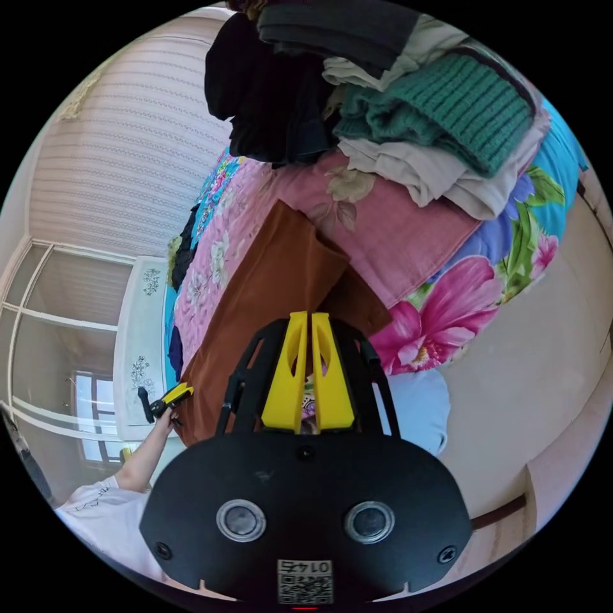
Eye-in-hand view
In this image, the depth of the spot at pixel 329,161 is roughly 0.227 meters.
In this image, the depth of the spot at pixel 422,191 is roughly 0.114 meters.
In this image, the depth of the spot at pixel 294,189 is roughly 0.269 meters.
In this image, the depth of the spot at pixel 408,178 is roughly 0.118 meters.
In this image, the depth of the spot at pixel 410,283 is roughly 0.158 meters.
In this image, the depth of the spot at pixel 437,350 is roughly 0.179 meters.
